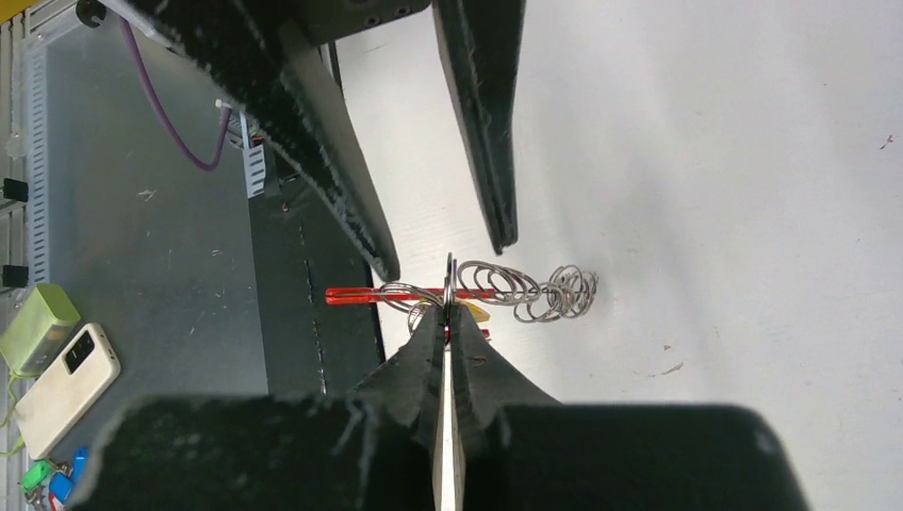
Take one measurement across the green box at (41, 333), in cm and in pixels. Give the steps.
Actual span ≈ 7.2 cm
Opposite edges: (15, 315), (61, 347)
Apparent span = √((61 - 15)² + (347 - 315)²) = 56 px
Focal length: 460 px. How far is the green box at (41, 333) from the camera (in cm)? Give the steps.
Distance from the camera = focal length × actual span / apparent span = 460 × 7.2 / 56 = 59.1 cm
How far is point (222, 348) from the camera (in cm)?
49.2
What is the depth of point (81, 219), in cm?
60.4
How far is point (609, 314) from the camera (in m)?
0.36
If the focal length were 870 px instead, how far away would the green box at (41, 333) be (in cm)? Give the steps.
Distance from the camera = focal length × actual span / apparent span = 870 × 7.2 / 56 = 111.9 cm
